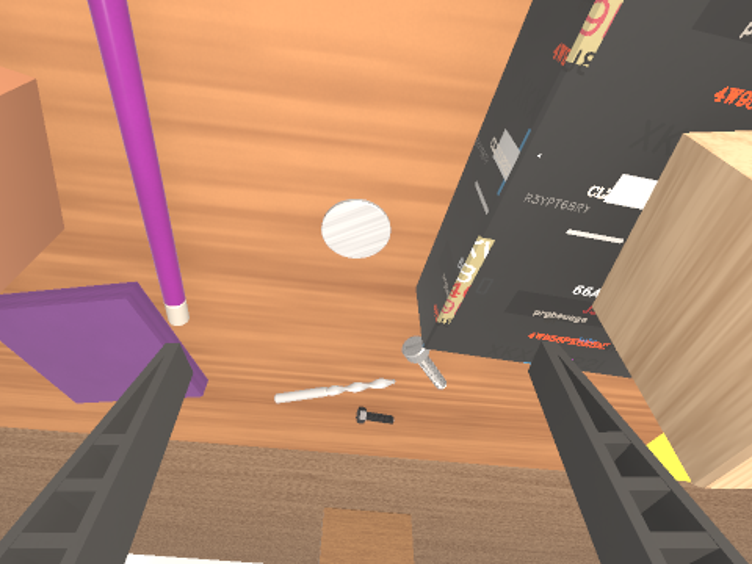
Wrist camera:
Depth of the drill bit from the viewer?
Answer: 20.2 cm
How distant is the coin from the gripper fingertips?
Answer: 5.3 cm
Figure out whether the drill bit lies left or right of the hand.
Answer: Left
Is the bolt at x=420, y=356 leftward or rightward of the gripper?
Answer: Right
What's the approach distance from the fingertips to the bolt at x=372, y=417?
Answer: 5.4 cm
